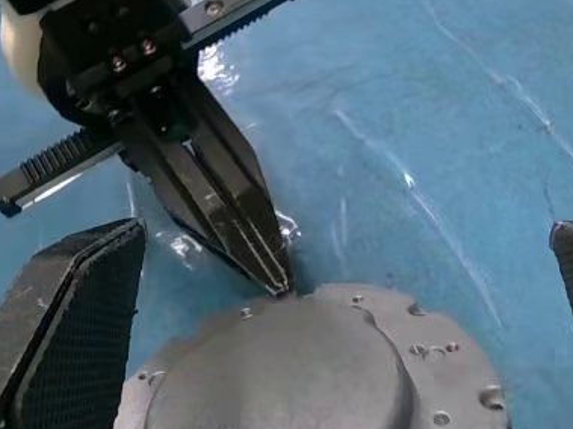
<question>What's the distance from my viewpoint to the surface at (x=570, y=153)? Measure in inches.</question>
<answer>about 8.9 inches</answer>
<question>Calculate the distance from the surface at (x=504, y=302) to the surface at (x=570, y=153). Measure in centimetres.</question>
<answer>about 7.5 centimetres</answer>
